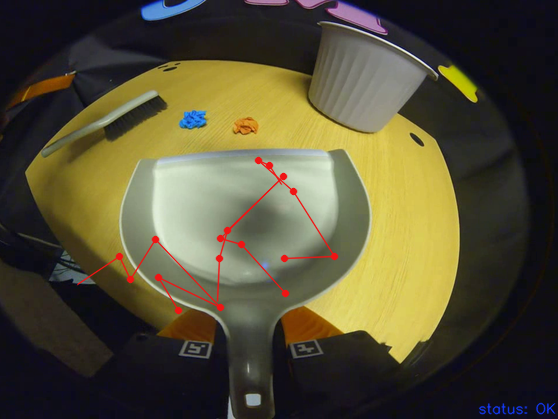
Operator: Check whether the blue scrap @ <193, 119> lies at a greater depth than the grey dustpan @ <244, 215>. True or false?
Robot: true
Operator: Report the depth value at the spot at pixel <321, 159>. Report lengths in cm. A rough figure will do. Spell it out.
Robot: eighteen centimetres
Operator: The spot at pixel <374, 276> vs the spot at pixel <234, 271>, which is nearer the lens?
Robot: the spot at pixel <234, 271>
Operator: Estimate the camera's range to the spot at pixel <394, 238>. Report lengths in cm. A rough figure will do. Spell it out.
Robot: twenty-four centimetres
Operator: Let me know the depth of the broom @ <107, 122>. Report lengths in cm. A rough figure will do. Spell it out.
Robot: eighteen centimetres
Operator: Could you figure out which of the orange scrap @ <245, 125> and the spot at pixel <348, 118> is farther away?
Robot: the spot at pixel <348, 118>
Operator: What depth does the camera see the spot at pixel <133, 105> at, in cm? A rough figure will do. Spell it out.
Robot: twenty centimetres
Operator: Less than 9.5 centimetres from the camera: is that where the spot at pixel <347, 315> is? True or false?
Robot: false
